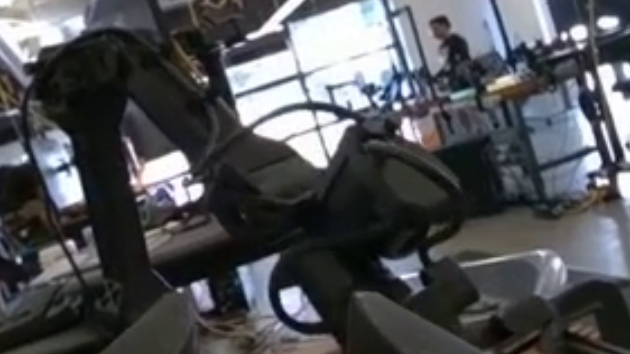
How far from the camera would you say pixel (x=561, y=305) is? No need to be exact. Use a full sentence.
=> Seen from the camera, pixel (x=561, y=305) lies at a depth of 2 ft.
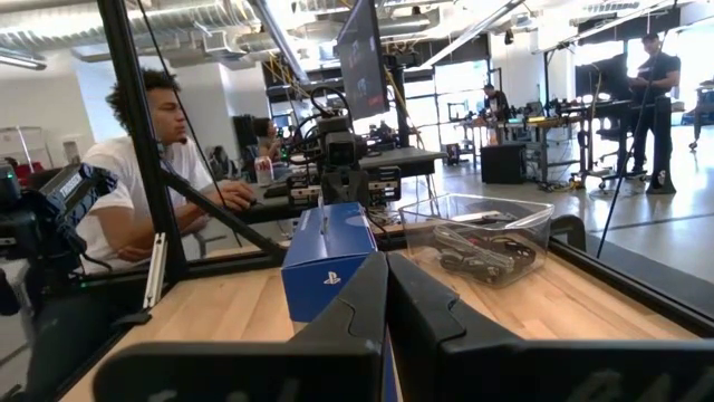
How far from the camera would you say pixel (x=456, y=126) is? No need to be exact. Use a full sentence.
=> Seen from the camera, pixel (x=456, y=126) lies at a depth of 17 ft.
